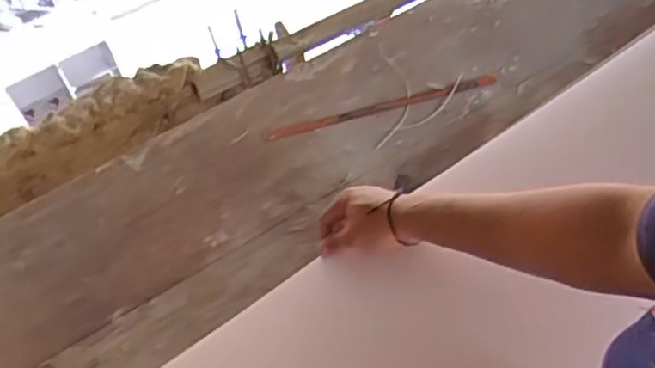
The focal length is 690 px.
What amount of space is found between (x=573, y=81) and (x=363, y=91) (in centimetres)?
26.1

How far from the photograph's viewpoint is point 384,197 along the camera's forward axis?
2.311 feet

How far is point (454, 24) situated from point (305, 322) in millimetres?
460

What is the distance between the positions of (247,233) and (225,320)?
0.348ft

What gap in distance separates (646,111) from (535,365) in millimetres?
333

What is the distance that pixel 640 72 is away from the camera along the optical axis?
830 mm

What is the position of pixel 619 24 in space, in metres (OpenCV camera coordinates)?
(0.382, -0.209, 0.903)

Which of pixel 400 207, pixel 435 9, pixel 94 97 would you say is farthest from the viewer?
pixel 94 97

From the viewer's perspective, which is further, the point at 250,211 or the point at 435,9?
the point at 435,9

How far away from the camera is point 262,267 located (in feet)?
2.520

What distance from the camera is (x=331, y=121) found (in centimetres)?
86.4

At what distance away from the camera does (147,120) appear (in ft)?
4.087

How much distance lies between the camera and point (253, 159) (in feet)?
2.763

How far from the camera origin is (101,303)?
2.510ft

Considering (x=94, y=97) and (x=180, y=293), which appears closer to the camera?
(x=180, y=293)

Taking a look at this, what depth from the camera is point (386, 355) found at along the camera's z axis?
697 millimetres

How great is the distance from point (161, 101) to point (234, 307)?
2.016 ft

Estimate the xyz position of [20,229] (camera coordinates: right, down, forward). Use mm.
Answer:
(-364, 53, 818)

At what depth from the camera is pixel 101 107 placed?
121.8cm

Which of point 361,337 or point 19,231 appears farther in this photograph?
point 19,231

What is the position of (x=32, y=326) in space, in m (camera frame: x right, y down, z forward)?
(-0.319, 0.154, 0.747)

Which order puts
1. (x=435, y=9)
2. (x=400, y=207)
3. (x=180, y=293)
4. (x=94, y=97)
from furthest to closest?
(x=94, y=97), (x=435, y=9), (x=180, y=293), (x=400, y=207)

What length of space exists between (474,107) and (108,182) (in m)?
0.459
